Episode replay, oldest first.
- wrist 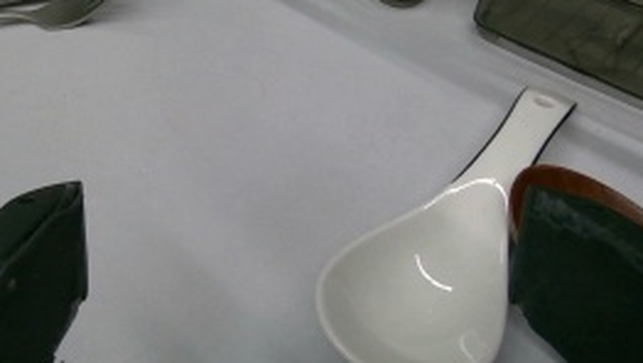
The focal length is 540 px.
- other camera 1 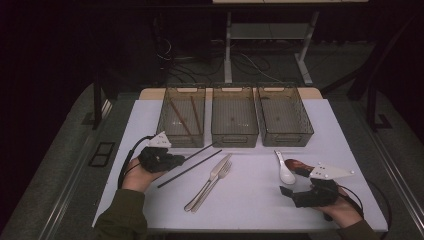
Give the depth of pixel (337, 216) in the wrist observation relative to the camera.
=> 16.4 cm
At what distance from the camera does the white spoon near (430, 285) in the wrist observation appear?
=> 14.2 cm
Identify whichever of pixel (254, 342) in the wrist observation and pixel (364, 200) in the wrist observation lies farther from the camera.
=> pixel (364, 200) in the wrist observation
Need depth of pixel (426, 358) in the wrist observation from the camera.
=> 12.2 cm
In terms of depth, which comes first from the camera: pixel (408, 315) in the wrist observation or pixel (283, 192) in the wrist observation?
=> pixel (408, 315) in the wrist observation
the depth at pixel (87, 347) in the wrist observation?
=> 13.3 cm
